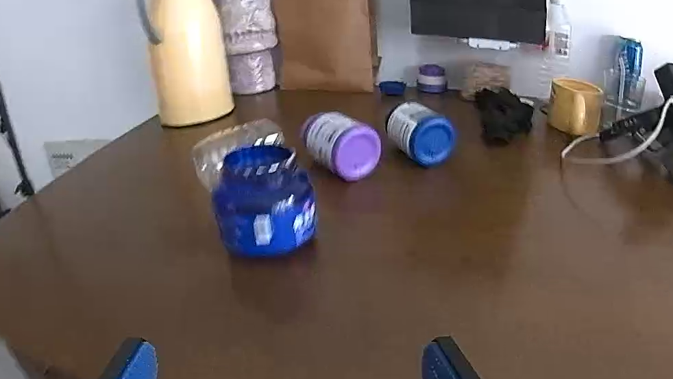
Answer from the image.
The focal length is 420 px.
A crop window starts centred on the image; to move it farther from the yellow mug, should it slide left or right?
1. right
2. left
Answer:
2
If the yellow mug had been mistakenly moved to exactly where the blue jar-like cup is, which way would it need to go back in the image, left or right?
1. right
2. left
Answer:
1
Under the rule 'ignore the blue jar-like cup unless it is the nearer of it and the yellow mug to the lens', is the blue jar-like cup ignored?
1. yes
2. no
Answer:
2
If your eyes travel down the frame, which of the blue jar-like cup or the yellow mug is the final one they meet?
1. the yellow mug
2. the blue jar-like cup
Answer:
2
